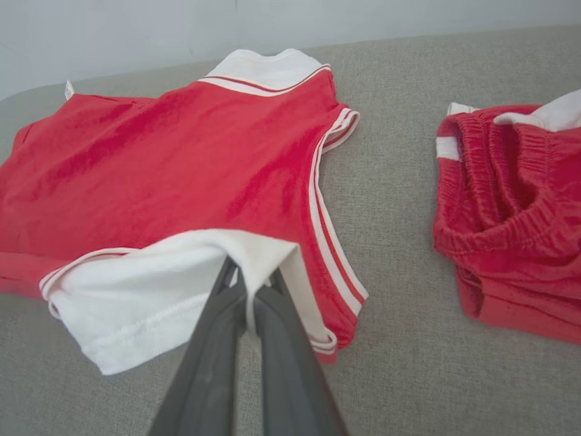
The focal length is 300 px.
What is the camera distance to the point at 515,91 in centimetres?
25.0

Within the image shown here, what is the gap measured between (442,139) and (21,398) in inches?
14.52

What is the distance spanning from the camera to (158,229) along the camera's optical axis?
232 millimetres

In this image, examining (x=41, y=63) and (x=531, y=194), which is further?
(x=41, y=63)

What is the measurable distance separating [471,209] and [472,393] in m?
0.099

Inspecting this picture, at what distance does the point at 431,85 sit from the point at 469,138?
0.101 metres

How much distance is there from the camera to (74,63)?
0.597m

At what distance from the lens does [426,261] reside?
0.623ft

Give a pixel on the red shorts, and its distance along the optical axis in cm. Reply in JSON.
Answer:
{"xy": [545, 213], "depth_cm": 14.6}

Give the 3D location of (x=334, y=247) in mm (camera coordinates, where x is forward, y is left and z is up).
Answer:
(191, -27, -19)

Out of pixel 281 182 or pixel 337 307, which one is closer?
pixel 337 307

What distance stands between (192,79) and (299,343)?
372mm

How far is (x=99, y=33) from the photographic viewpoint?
1.733 feet

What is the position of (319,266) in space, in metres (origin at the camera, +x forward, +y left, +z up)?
(0.189, -0.018, -0.030)

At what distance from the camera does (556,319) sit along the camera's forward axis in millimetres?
156

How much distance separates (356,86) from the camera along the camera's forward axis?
0.285m

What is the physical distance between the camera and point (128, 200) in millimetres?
251

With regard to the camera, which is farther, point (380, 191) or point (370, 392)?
point (380, 191)
